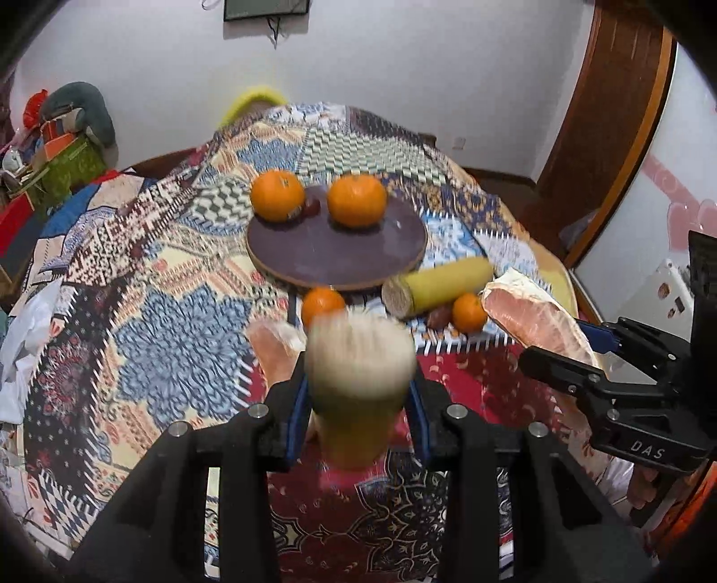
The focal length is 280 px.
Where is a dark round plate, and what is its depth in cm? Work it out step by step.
Pixel: (312, 251)
Edges: (247, 231), (425, 246)
Apparent size = √((425 − 247)² + (246 − 231)²) = 179 px
Actual size ≈ 18.7 cm
Depth = focal length × actual size / apparent size = 280 × 18.7 / 179 = 29.3 cm
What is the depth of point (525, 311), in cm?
14.9
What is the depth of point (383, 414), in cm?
9.1
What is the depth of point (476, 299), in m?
0.22
